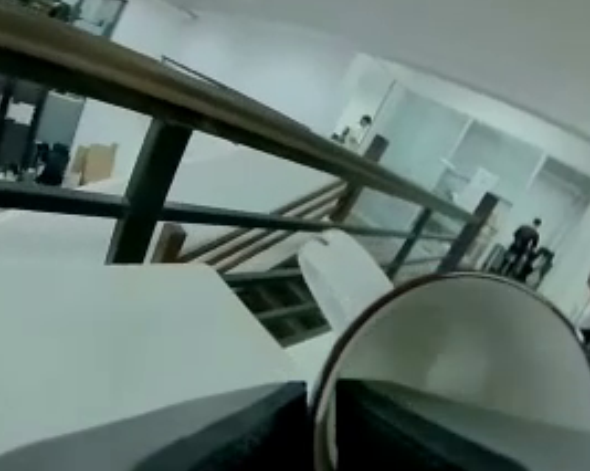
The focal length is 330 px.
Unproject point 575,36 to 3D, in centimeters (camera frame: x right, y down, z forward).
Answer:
(280.0, -201.9, 238.0)

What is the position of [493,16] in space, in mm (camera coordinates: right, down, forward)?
(2095, -2357, 2804)

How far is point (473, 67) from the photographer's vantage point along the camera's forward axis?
3114 millimetres

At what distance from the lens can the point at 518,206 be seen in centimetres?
458.1

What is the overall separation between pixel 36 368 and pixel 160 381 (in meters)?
0.114

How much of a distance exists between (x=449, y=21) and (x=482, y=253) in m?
3.498

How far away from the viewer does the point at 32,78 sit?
329mm

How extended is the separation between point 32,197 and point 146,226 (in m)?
0.193

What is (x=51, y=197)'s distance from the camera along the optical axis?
17.25 inches

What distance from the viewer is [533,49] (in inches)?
105.62

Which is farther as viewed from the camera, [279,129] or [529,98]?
[529,98]

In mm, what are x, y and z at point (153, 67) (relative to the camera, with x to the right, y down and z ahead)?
(-198, -229, 415)

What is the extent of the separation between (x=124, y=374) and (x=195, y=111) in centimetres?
38.4

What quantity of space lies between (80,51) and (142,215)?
0.919 feet

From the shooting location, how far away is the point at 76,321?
1.032 feet

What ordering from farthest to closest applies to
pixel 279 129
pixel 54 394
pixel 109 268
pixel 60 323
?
pixel 279 129 > pixel 109 268 > pixel 60 323 > pixel 54 394

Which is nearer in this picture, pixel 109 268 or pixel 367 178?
pixel 109 268

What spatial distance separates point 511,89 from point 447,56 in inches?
32.08

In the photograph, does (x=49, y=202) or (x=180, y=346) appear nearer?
(x=180, y=346)

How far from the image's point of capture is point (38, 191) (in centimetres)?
42.5

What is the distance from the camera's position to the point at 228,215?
723mm

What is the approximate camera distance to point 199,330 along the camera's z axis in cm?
39.5

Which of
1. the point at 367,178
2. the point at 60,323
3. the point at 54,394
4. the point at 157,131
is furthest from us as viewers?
the point at 367,178
